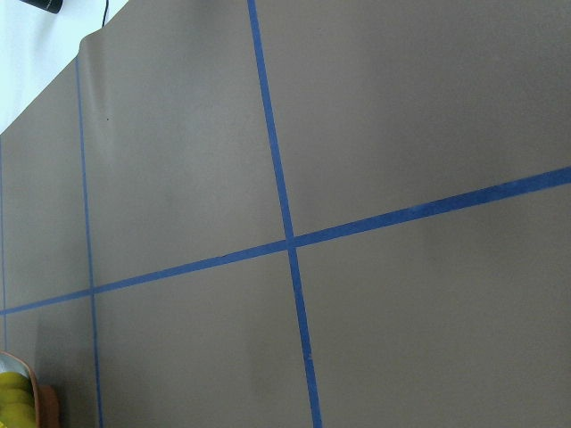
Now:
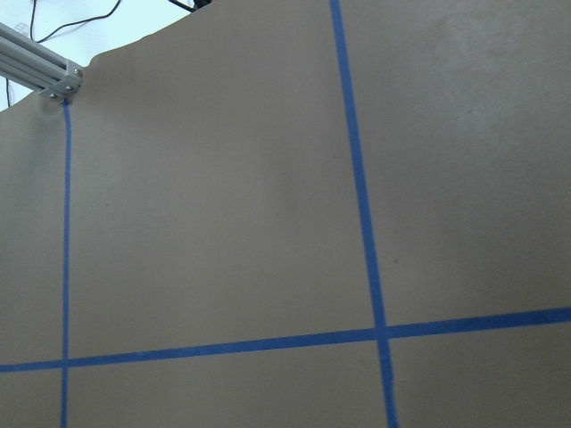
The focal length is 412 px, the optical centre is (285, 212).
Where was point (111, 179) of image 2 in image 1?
out of view
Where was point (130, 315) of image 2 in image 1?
[382, 162]
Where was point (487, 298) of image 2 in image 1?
out of view
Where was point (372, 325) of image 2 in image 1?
out of view
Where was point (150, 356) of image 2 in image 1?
[427, 211]
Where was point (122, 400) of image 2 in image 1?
[387, 278]
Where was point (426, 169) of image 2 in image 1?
out of view
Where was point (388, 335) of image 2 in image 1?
out of view
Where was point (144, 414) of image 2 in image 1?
[430, 292]
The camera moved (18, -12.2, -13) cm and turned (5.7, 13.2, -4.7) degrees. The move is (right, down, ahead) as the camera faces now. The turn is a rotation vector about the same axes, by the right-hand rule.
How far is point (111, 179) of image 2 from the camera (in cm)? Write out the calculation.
Same point in image 1: out of view, so can't triangulate
Depth by eye ≈ 52.3 cm
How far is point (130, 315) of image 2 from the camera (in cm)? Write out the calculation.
Same point in image 1: (382, 162)
Lens distortion: small
With the camera's turn undone = (382, 162) rotated by (-5.7, -13.2, 4.7) degrees = (287, 208)
Disparity in x = 287 - 130 = 157 px
Pixels from centre = 287 - 285 = 2 px
Depth = (focal length · move right - pixels from centre · move ahead) / disparity = (412 · 18 - 2 · (-13)) / 157 = (7416 - (-26)) / 157 = 7442 / 157 = 47.4 cm
